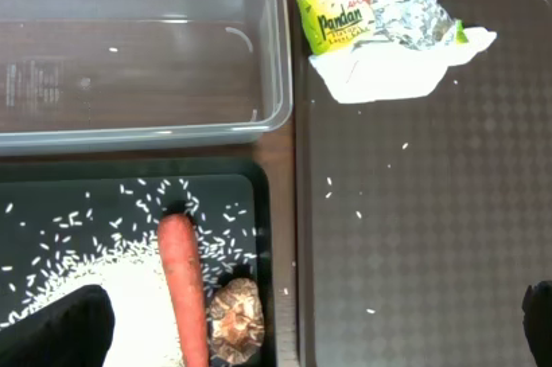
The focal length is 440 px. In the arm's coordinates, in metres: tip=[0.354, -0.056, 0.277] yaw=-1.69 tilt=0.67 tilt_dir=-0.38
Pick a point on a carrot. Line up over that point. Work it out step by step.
Carrot: at (177, 238)
Spot straight below the gripper: (248, 253)
Offset right in the image ≈ -0.056 m
Offset up in the image ≈ 0.012 m
Image right, in the arm's axes = (cos(yaw), sin(yaw)) = (cos(-1.69), sin(-1.69)) = (-0.119, -0.993)
Image up, in the arm's axes = (-sin(yaw), cos(yaw)) = (0.993, -0.119)
Move = offset right × image right + offset up × image up = -0.056 × (-0.119, -0.993) + 0.012 × (0.993, -0.119) = (0.019, 0.054) m
Target = tip + move = (0.354, -0.056) + (0.019, 0.054) = (0.373, -0.002) m
Distance to move = √(0.019² + 0.054²) = 0.057 m
Lined up already (within 0.02 m)? 0.057 ≥ 0.02, so no
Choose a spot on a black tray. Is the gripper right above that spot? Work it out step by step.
Black tray: at (479, 225)
Spot straight below the gripper: (248, 253)
Offset right in the image ≈ 0.212 m
Offset up in the image ≈ 0.026 m
Image right, in the arm's axes = (cos(yaw), sin(yaw)) = (cos(-1.69), sin(-1.69)) = (-0.119, -0.993)
Image up, in the arm's axes = (-sin(yaw), cos(yaw)) = (0.993, -0.119)
Move = offset right × image right + offset up × image up = 0.212 × (-0.119, -0.993) + 0.026 × (0.993, -0.119) = (0.001, -0.214) m
Target = tip + move = (0.354, -0.056) + (0.001, -0.214) = (0.355, -0.270) m
Distance to move = √(0.001² + (-0.214)²) = 0.214 m
Lined up (within 0.02 m)? 0.214 ≥ 0.02, so no
